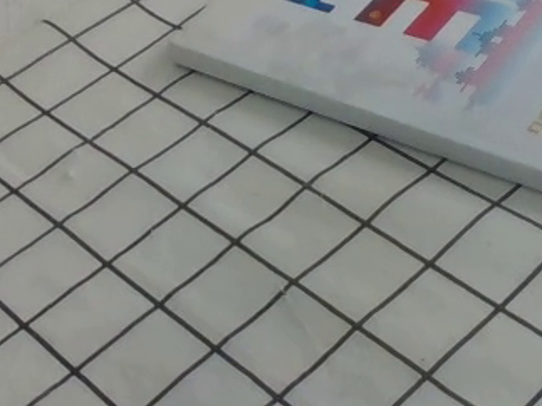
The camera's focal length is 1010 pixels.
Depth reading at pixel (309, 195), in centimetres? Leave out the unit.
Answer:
50.6
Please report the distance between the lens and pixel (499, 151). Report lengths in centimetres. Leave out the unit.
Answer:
48.8
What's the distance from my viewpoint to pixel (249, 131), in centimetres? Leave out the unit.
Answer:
54.7
